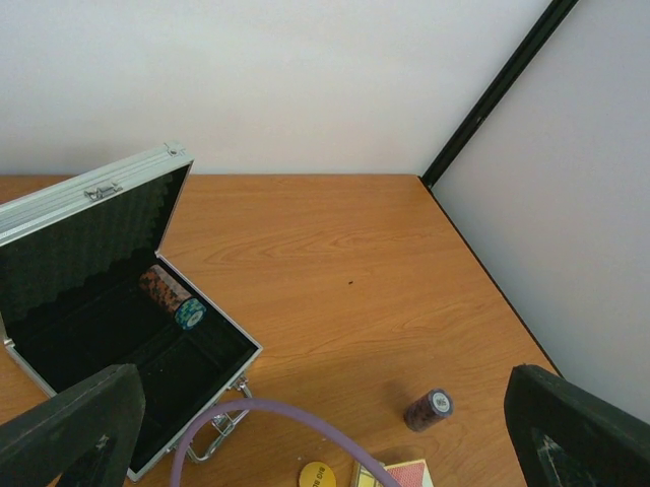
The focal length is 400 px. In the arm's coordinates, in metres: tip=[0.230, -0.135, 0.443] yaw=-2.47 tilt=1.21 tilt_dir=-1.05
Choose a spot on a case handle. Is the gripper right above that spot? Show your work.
Case handle: at (221, 423)
Going straight down, the gripper lands: below the picture
Error right in the picture ~ 0.034 m
Error up in the picture ~ 0.128 m
Picture right, in the arm's axes = (cos(yaw), sin(yaw)) = (cos(-2.47), sin(-2.47)) = (-0.783, -0.622)
Picture up, in the arm's axes = (-sin(yaw), cos(yaw)) = (0.622, -0.783)
Move = error right * picture right + error up * picture up = 0.034 * (-0.783, -0.622) + 0.128 * (0.622, -0.783) = (0.053, -0.121) m
Target = tip + move = (0.230, -0.135) + (0.053, -0.121) = (0.283, -0.256) m
Length of the move = sqrt(0.053**2 + (-0.121)**2) = 0.132 m
Lined up (within 0.02 m)? 0.132 >= 0.02, so no
